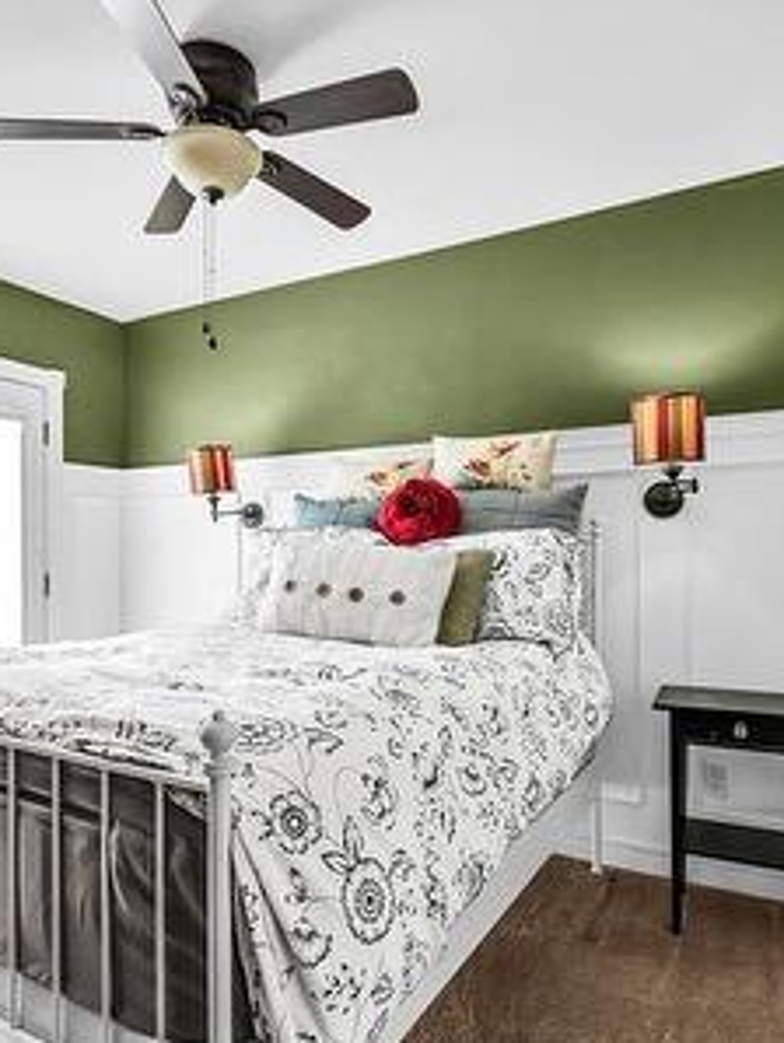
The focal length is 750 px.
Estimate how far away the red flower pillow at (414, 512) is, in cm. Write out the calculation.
Endpoints: (376, 512), (463, 512)
Physical size ≈ 31.9 cm
Size in pixels = 463 - 376 = 87 px
Distance from the camera = focal length · physical size / size in pixels = 750 · 31.9 / 87 = 275.0 cm
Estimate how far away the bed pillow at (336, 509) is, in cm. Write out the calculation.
Endpoints: (294, 510), (376, 513)
Physical size ≈ 33.9 cm
Size in pixels = √((376 - 294)² + (513 - 510)²) = 82 px
Distance from the camera = focal length · physical size / size in pixels = 750 · 33.9 / 82 = 310.1 cm
